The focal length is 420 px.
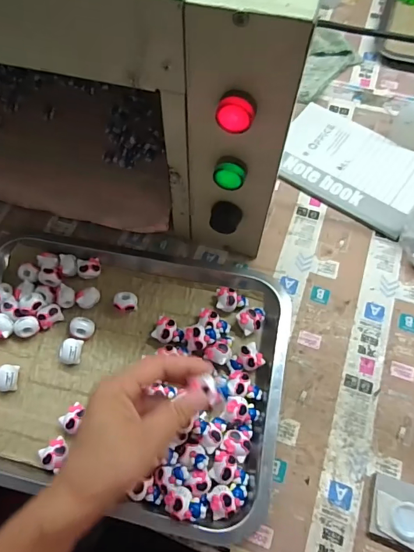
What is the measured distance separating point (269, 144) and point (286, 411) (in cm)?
25.4

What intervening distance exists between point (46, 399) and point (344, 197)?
0.417m

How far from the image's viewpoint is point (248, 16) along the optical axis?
0.255 meters

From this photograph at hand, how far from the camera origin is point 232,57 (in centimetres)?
28.4

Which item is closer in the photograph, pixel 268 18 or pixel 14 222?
pixel 268 18

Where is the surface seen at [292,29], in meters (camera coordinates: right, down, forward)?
(0.050, -0.149, 0.256)

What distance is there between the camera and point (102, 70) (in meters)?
0.323

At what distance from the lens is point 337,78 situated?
0.634 m

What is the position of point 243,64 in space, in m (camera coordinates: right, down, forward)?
(0.023, -0.144, 0.286)

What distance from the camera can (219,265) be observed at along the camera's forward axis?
1.597 feet

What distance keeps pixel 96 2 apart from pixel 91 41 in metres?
0.034

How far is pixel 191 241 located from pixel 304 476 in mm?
269

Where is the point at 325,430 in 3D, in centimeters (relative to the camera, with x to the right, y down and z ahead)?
(11.2, 14.8, 40.9)

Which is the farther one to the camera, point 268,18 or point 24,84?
point 24,84

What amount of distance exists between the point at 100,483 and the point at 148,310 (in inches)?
8.46

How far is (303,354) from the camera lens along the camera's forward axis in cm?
44.7

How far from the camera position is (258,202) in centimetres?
40.4

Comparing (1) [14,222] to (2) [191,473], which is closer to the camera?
(2) [191,473]

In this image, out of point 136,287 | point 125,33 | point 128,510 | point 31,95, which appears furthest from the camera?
point 31,95

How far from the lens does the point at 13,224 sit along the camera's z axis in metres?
0.504

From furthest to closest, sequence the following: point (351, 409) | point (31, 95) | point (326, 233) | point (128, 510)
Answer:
point (31, 95) → point (326, 233) → point (351, 409) → point (128, 510)

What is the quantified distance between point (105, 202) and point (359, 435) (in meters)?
0.381

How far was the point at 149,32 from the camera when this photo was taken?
282mm
